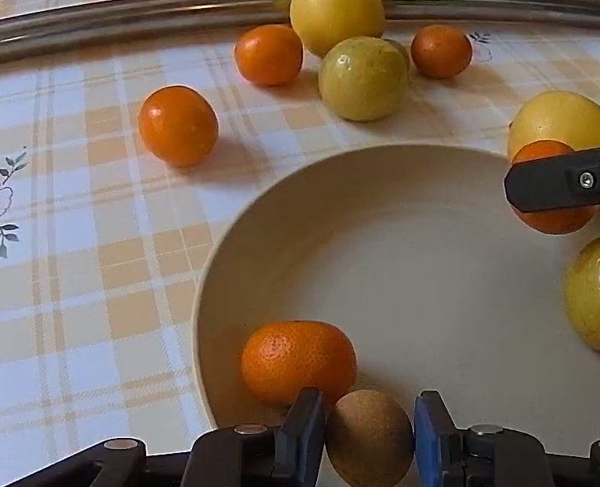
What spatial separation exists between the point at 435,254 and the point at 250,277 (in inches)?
3.21

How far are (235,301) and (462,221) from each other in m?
0.11

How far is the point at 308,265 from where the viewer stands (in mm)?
232

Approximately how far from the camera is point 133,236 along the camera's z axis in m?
0.25

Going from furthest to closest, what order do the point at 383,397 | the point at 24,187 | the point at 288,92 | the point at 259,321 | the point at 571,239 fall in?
the point at 288,92
the point at 24,187
the point at 571,239
the point at 259,321
the point at 383,397

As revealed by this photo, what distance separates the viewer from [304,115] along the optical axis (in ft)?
1.04

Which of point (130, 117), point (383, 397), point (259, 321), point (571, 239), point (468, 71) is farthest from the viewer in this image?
point (468, 71)

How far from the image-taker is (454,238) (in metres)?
0.25

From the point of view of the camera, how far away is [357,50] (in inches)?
11.58

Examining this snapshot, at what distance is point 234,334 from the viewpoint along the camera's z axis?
0.20m

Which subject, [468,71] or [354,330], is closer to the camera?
[354,330]

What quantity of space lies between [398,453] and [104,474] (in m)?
0.07

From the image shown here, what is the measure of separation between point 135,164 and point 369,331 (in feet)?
0.47

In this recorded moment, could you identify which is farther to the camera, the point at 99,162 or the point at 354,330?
the point at 99,162

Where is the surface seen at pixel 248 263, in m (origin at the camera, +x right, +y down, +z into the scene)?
(-0.019, 0.007, 0.215)

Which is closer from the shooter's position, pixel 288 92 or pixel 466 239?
pixel 466 239

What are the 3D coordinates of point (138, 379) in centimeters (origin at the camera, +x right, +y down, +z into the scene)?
(-5.8, 4.8, 20.3)

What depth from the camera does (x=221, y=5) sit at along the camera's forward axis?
363 mm

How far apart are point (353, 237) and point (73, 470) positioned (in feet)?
0.57

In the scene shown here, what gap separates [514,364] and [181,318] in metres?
0.13

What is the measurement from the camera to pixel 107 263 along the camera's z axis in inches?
9.38

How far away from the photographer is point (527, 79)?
1.210ft

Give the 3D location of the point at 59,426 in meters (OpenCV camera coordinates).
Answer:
(-0.085, 0.062, 0.187)
